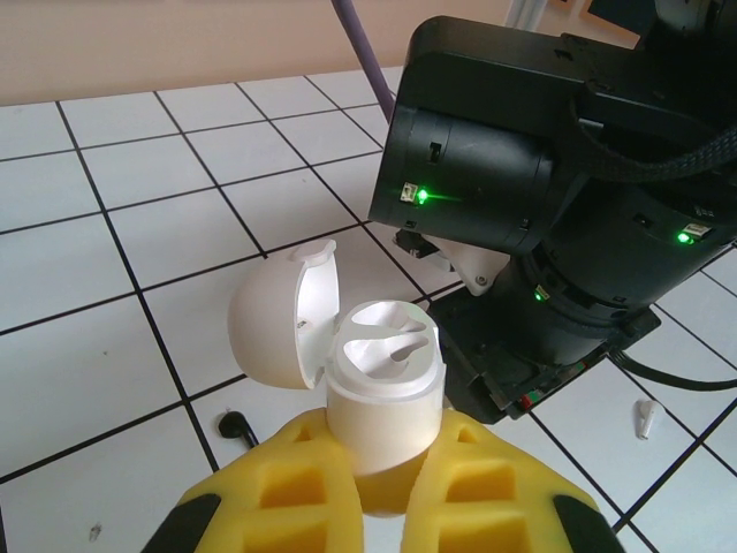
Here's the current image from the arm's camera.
In this picture, how far from the camera is the open-lidded charging case at [384, 386]? 7.2 cm
In this picture, how far from the camera is the surface at [43, 334]? 29.6 cm
In this picture, how far from the camera is the surface at [534, 123]? 13.3 cm
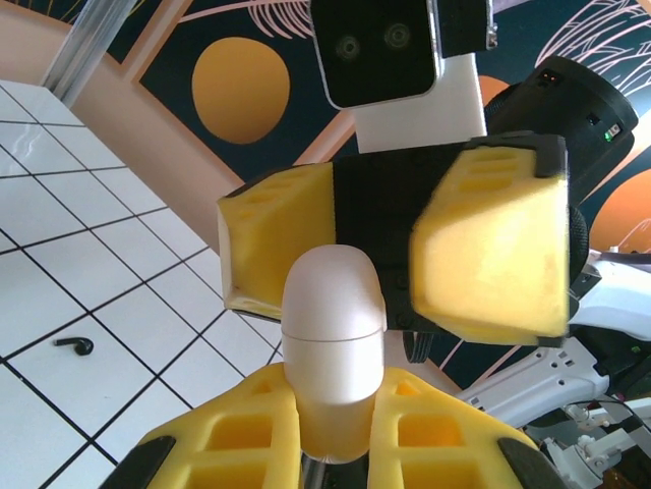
In this picture, how far from the camera is the charging case at [331, 341]? 7.5 cm
In this picture, how far from the camera is the surface at [617, 187]? 64.1 cm
In this picture, how far from the camera is the surface at [493, 288]? 7.5 cm
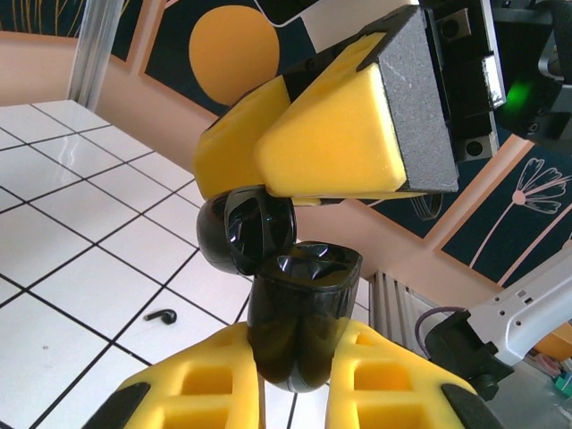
In this picture, how far from the camera is the black hinged case at [299, 304]? 6.8 cm
In this picture, how far from the camera is the surface at [107, 96]? 73.8 cm
In this picture, how far from the camera is the lid at [259, 228]? 8.3 cm
